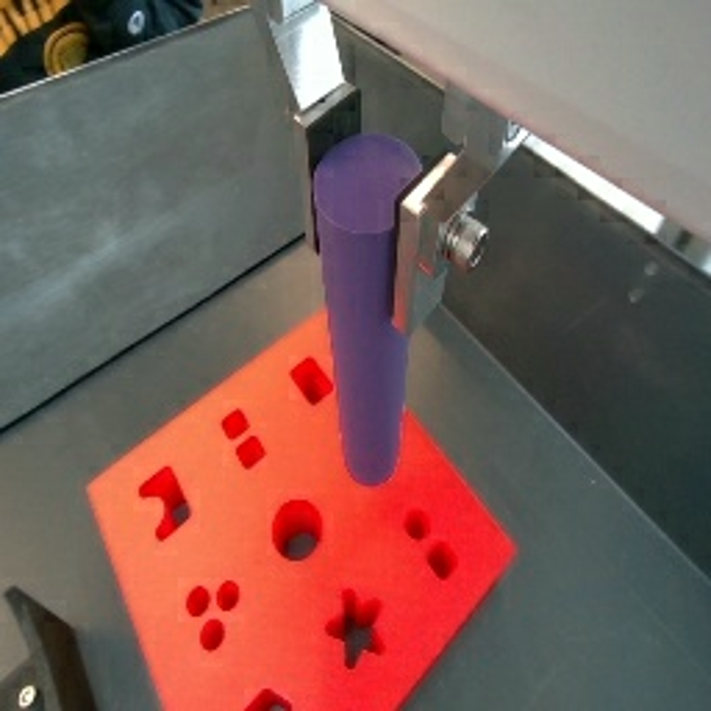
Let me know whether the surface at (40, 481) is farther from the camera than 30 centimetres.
yes
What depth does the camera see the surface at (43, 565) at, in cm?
34.8 centimetres
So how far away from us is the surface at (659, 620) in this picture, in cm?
33.3 centimetres
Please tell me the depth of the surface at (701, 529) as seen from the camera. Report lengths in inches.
13.5 inches
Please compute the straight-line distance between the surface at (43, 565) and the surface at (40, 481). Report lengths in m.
0.063 metres
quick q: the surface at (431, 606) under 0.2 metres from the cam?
no
